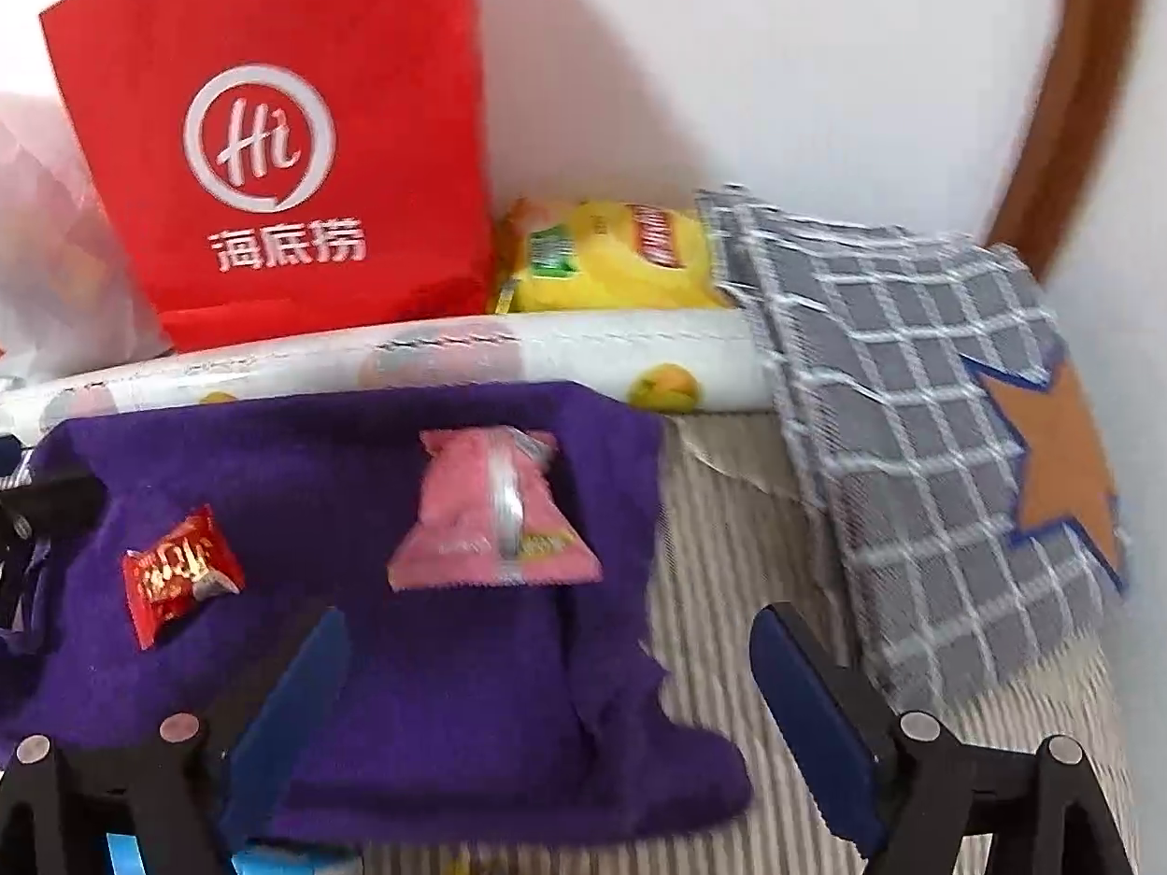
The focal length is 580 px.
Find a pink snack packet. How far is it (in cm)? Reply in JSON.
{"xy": [489, 515], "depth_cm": 22.1}
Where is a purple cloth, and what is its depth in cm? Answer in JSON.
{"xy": [409, 701], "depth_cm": 22.0}
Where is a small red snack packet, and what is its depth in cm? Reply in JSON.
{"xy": [180, 571], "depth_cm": 22.8}
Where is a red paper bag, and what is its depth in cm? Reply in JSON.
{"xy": [278, 122], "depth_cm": 21.9}
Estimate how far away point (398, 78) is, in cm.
20.8
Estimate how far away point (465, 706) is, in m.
0.220
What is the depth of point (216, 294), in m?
0.300
